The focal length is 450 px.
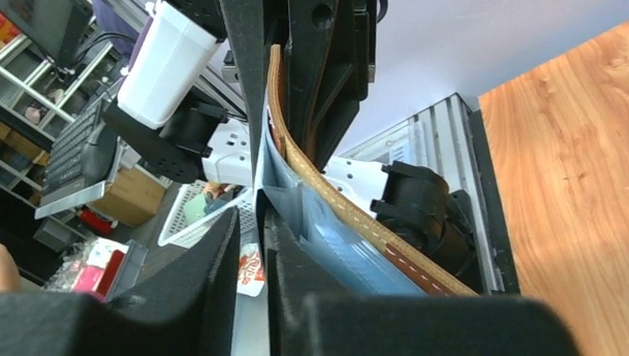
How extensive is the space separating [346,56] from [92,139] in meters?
0.486

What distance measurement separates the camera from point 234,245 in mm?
115

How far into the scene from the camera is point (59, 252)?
463.6 cm

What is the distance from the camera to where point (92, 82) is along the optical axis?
4.399 metres

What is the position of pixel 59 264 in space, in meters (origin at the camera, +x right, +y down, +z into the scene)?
(-2.688, 0.917, 4.466)

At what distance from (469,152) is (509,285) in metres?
0.211

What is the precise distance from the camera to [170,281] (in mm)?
84

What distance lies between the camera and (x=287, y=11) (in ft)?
0.581

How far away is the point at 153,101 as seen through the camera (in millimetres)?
407

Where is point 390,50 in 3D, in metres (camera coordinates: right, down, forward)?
(0.117, -0.199, 0.696)

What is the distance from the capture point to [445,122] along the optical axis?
28.27 inches

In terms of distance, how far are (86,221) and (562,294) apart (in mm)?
5218

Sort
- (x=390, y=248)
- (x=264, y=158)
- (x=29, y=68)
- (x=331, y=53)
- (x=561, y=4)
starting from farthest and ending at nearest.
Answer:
(x=29, y=68) > (x=561, y=4) > (x=331, y=53) > (x=264, y=158) > (x=390, y=248)

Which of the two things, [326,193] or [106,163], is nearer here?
[326,193]

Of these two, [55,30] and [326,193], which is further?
[55,30]

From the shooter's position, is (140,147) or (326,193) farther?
(140,147)

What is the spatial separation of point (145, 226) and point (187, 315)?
14.742 ft

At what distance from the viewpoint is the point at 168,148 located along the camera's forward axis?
17.93 inches

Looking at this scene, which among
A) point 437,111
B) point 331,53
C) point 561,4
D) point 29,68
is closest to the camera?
point 331,53

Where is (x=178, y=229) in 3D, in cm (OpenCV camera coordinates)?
(-31.4, 11.8, 100.1)

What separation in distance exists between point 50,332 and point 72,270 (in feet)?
13.132

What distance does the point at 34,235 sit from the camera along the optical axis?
4.338 meters

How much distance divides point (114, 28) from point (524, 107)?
62.0 cm
